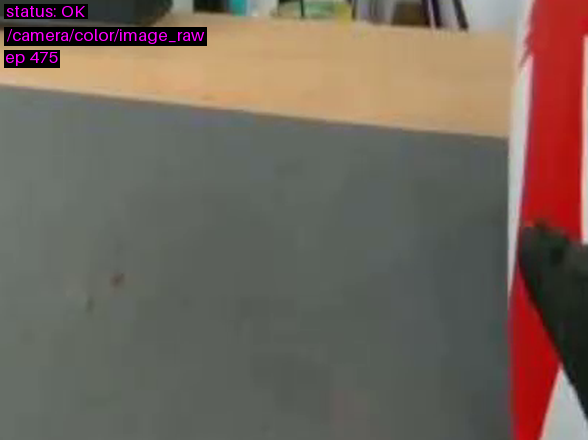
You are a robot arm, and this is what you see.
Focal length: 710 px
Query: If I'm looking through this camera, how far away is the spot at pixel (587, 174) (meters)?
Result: 0.199
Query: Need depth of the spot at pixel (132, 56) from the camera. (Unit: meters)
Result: 0.691
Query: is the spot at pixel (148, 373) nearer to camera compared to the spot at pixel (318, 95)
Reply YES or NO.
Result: YES
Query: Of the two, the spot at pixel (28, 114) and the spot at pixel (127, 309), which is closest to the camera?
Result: spot at pixel (127, 309)
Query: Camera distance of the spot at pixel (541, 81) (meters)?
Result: 0.206
